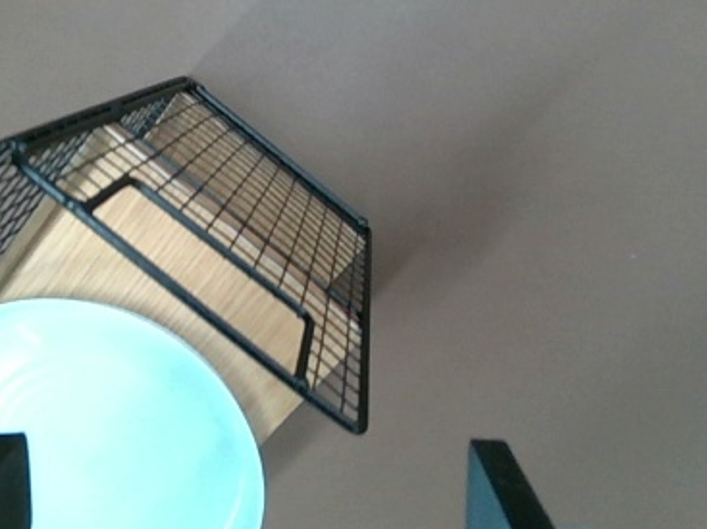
the plate at column 149, row 493 approach depth from the gripper tips: 8 inches
L/R of the plate at column 149, row 493 w.r.t. gripper: Left
